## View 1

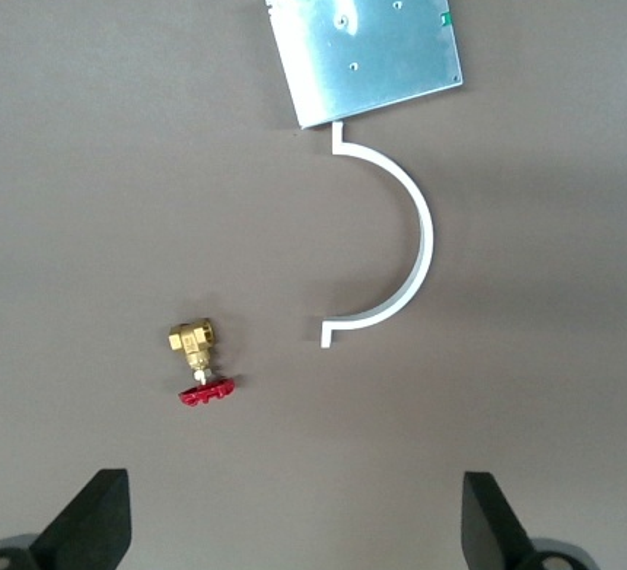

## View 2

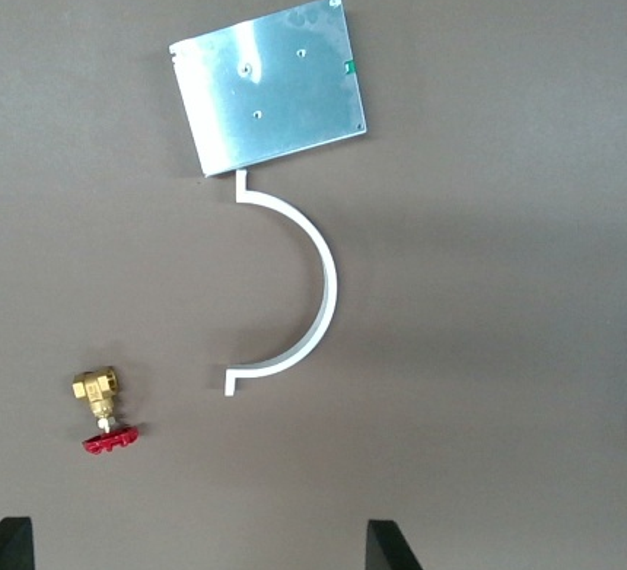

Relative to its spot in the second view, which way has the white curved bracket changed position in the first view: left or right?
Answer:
right
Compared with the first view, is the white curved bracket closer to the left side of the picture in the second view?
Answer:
yes
